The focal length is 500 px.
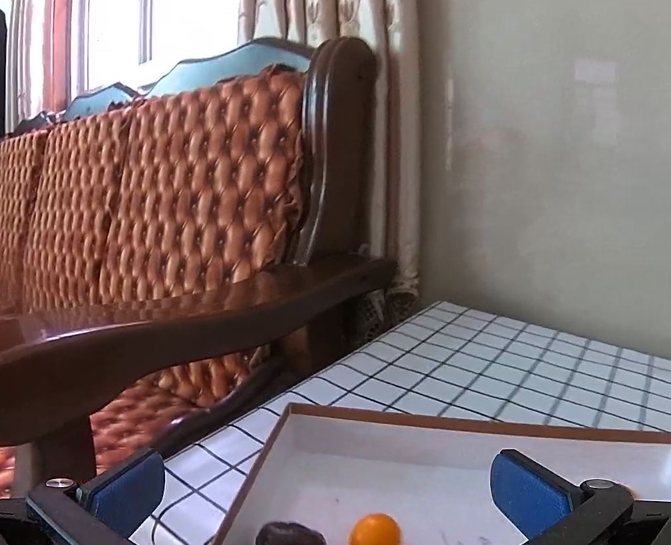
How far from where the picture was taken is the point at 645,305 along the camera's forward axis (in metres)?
0.594

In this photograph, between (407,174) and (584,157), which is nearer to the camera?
(584,157)

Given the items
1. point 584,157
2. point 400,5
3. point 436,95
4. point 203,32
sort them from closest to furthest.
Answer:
point 584,157
point 400,5
point 436,95
point 203,32

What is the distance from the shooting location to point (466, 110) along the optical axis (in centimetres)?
70.9

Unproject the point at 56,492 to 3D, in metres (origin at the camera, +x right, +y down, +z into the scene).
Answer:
(-0.056, 0.042, 0.080)

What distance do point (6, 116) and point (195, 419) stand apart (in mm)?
1743

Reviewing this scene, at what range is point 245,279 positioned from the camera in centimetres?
63.9

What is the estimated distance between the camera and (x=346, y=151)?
27.41 inches

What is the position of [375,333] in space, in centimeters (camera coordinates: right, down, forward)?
(6.6, 9.9, 80.9)

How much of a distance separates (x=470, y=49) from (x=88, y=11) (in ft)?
5.057

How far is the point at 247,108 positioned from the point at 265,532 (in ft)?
2.059

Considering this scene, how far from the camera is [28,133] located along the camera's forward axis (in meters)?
1.374

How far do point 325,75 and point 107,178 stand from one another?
1.875ft

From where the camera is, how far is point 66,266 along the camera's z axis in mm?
1039

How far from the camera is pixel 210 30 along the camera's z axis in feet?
3.676

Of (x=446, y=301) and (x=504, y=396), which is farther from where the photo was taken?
(x=446, y=301)

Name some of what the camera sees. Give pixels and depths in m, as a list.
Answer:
- shallow white box (397, 440): 0.364 m
- wooden sofa (144, 245): 0.852 m
- small orange fruit (375, 538): 0.266 m

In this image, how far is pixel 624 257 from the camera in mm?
605
